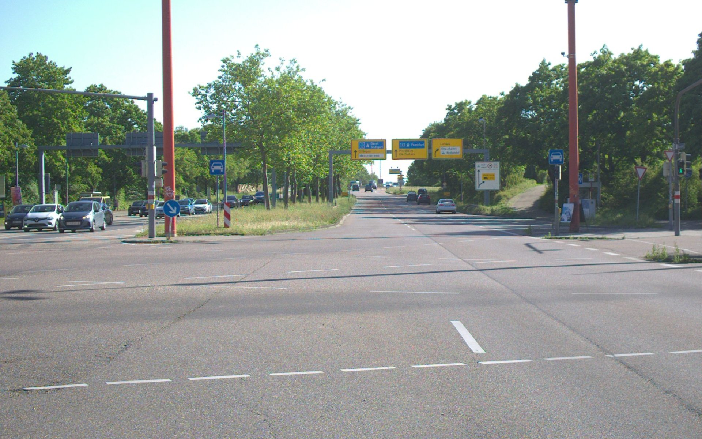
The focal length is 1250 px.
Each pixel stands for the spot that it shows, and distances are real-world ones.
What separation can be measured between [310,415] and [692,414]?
9.24 ft

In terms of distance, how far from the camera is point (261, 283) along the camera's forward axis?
21.9 m

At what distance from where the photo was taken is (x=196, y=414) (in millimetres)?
9120

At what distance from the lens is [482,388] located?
10.3m

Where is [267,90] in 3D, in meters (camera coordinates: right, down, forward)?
(-5.14, -7.89, 79.63)

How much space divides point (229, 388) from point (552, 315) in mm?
7170

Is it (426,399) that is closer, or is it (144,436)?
(144,436)

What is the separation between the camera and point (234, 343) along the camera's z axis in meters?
13.3

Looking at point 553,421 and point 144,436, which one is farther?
point 553,421

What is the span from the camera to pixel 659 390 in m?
10.4

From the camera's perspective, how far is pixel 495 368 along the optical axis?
460 inches

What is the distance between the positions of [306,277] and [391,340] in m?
10.2

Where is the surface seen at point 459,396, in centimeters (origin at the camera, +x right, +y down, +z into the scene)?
(88, 143, 998)

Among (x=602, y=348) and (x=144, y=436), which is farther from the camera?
(x=602, y=348)

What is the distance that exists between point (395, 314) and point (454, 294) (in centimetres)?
348

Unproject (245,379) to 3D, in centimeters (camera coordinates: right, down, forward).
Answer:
(-89, 141, 1078)

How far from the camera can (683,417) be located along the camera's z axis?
8972mm

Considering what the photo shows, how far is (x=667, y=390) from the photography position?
10.3 m

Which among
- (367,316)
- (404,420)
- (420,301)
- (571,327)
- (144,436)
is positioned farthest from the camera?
(420,301)

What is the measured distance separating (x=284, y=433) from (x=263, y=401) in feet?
4.30

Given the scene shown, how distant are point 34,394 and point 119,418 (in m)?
1.54

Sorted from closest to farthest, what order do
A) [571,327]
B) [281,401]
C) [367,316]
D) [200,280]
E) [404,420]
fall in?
[404,420], [281,401], [571,327], [367,316], [200,280]

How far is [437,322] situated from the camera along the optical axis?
15.5 m
